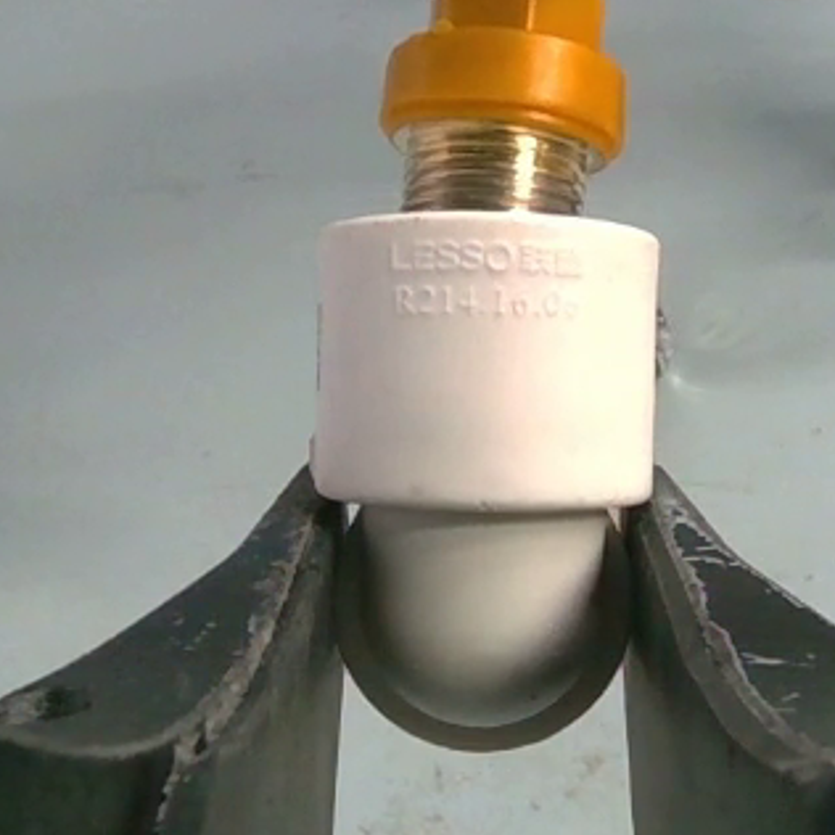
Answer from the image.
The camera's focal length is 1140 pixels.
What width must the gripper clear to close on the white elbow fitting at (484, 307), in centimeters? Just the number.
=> 3.5
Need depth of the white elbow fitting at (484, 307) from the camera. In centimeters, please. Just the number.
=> 11.0
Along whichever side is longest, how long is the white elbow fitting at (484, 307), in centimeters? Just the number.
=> 5.6
